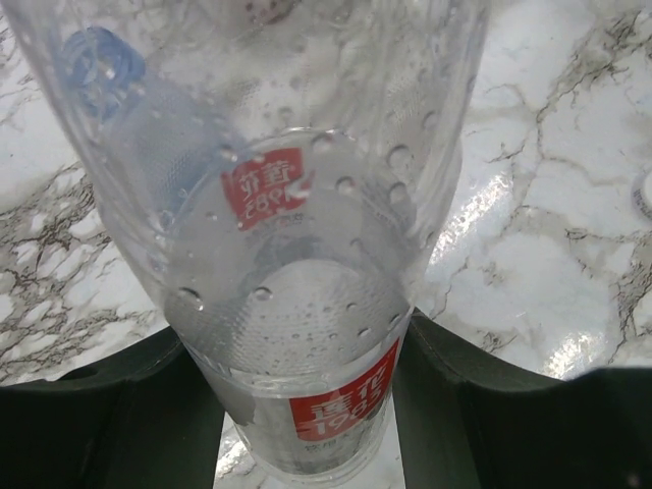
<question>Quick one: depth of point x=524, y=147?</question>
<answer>~0.280 metres</answer>
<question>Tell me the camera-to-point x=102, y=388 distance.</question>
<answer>~0.063 metres</answer>
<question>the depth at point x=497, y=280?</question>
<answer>~0.253 metres</answer>
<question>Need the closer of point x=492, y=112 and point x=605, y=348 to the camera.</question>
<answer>point x=605, y=348</answer>
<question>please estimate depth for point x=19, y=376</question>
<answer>~0.268 metres</answer>
